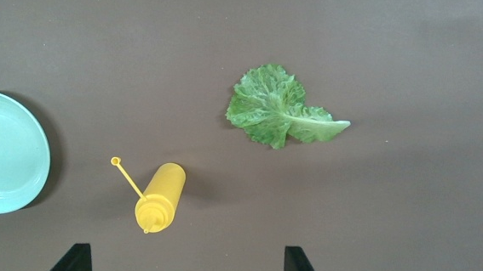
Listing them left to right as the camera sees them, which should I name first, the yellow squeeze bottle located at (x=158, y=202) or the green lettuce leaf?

the yellow squeeze bottle

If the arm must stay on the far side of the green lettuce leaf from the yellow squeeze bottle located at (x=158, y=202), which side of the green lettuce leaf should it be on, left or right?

right

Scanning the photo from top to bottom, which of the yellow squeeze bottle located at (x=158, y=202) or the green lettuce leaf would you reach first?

the green lettuce leaf

